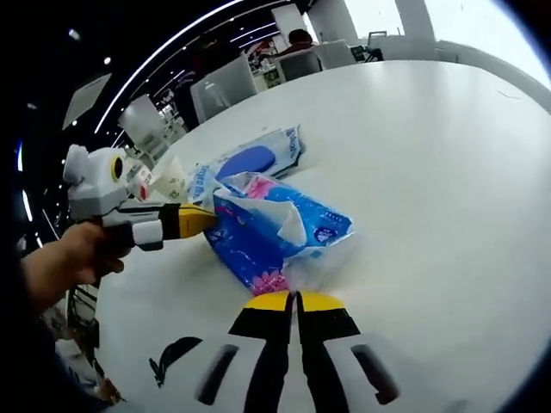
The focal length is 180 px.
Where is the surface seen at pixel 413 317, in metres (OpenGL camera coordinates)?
(0.094, -0.083, -0.097)

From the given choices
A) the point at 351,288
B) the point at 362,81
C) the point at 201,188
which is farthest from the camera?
the point at 362,81

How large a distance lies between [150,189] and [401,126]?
46.6 cm

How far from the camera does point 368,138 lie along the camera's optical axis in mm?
242

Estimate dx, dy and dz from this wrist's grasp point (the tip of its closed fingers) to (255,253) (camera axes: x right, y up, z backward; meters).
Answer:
(-0.042, 0.018, -0.025)

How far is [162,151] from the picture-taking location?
219.7cm

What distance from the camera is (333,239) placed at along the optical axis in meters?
0.135

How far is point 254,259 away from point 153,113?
5.746 m

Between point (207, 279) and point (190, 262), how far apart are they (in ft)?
0.160

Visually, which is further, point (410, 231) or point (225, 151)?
point (225, 151)

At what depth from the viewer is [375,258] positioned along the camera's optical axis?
5.54 inches

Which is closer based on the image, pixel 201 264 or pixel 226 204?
pixel 226 204

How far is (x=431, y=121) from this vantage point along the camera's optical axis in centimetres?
22.0

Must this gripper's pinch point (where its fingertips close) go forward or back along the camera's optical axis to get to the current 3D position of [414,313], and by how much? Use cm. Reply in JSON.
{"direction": "back", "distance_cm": 2.8}

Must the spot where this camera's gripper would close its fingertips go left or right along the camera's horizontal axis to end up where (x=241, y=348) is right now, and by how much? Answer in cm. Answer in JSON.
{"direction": "left", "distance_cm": 3.0}

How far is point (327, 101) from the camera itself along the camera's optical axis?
38.8cm

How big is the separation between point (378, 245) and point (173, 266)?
10.73 inches

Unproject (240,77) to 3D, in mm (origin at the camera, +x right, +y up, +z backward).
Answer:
(-285, 752, -796)

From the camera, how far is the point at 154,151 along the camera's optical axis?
2217mm

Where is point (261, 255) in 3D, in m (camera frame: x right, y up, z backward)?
(-0.025, -0.039, -0.150)

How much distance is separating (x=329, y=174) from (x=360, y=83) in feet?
1.430

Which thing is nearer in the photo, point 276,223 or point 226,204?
point 276,223

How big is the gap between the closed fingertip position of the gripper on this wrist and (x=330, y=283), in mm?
27

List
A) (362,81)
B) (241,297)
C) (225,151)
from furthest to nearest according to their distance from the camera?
1. (362,81)
2. (225,151)
3. (241,297)

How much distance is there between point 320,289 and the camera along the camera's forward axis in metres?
0.140

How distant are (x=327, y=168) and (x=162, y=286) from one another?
299mm

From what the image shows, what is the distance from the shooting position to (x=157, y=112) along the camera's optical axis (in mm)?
3543
